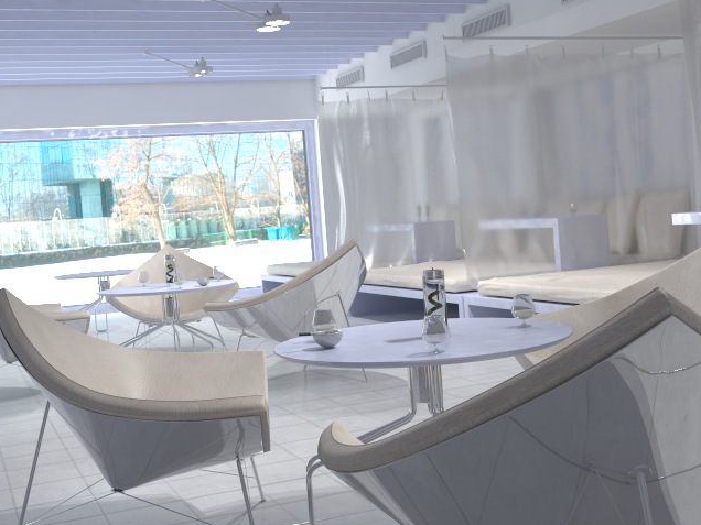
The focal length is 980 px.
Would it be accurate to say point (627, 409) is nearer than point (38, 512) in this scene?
Yes

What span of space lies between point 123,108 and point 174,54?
4.88 ft

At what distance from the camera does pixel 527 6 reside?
715cm

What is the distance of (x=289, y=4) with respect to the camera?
7.41 metres

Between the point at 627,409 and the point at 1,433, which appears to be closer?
the point at 627,409

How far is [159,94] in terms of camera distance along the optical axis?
10565 mm

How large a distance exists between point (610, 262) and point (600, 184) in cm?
55

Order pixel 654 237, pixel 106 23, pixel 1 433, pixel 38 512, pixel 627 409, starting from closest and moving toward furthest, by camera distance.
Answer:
pixel 627 409
pixel 38 512
pixel 1 433
pixel 654 237
pixel 106 23

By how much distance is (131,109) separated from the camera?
10.5m

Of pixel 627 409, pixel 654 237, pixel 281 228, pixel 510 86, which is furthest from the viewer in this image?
pixel 281 228

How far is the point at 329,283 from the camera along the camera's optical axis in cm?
511

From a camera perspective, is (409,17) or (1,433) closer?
(1,433)

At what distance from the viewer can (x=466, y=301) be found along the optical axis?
6.31 metres

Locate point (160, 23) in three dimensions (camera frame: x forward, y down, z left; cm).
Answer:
(774, -191, 151)

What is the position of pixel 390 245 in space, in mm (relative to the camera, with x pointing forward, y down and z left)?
(8600, -147, -354)

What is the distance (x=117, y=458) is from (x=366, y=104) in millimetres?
6294

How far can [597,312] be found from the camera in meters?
3.59

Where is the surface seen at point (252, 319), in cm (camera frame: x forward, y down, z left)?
(510, 30, 51)

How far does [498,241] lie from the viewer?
6.44 metres

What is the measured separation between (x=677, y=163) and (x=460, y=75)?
1853 mm

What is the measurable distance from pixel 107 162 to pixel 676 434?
11.3 meters

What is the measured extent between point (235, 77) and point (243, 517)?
8.44 metres

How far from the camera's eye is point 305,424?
4.22 m
